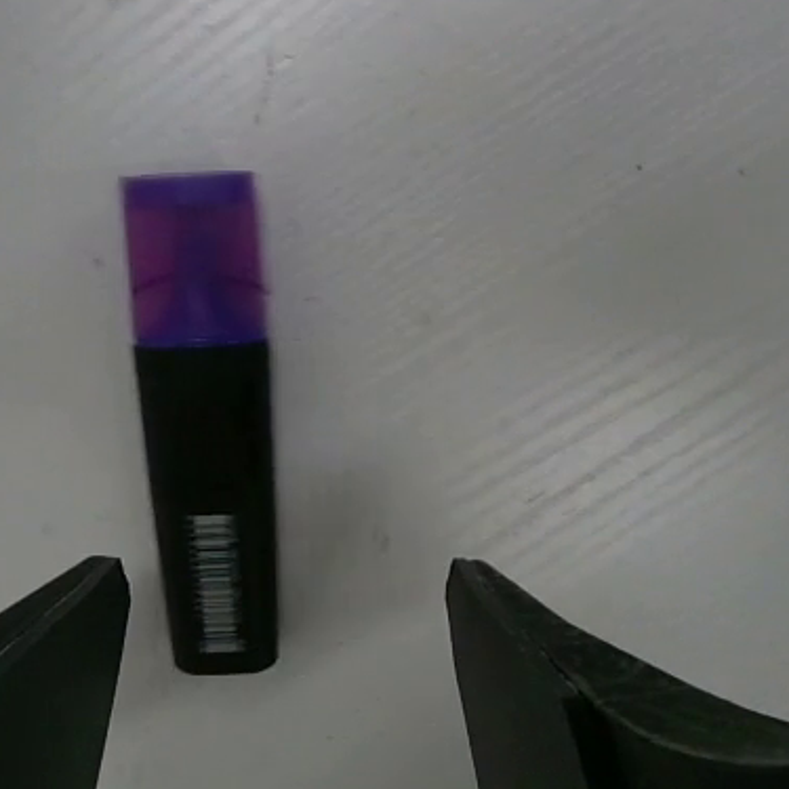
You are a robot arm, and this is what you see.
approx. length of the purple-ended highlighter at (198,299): 104 millimeters
